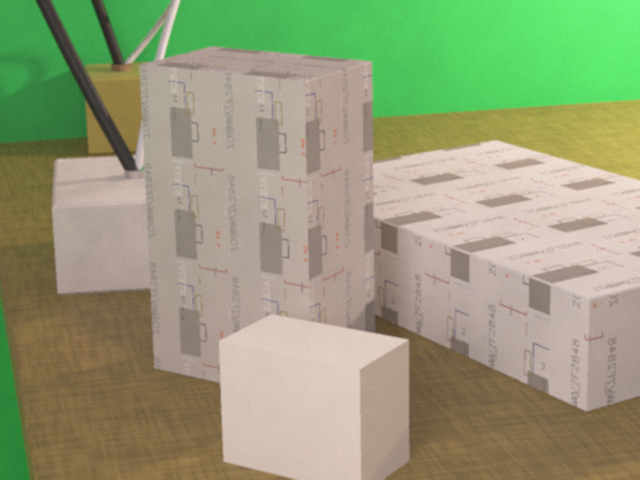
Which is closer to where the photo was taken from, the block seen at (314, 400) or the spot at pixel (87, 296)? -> the block seen at (314, 400)
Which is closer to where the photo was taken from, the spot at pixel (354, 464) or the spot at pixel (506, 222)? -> the spot at pixel (354, 464)
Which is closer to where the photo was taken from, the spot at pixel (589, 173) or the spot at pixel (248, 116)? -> the spot at pixel (248, 116)
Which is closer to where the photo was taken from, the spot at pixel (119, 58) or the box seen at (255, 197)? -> the box seen at (255, 197)
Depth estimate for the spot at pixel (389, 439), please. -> around 28.6 inches
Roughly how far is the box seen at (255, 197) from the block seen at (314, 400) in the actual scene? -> around 5.0 inches
